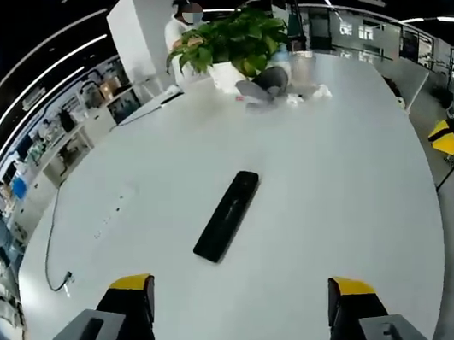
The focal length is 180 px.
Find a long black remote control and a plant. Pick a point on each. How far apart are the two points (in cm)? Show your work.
Long black remote control: pixel (218, 233), depth ~ 23.3 cm
Plant: pixel (244, 38), depth ~ 36.4 cm
Difference across the image ~ 46.6 cm
Depth difference = 36.4 - 23.3 = 13.1 cm
Total distance = sqrt(difference across the image**2 + depth difference**2) = sqrt(46.6**2 + 13.1**2) = 48.4 cm
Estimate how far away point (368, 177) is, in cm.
25.1
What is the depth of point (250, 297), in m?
0.181
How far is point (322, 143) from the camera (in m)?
0.321
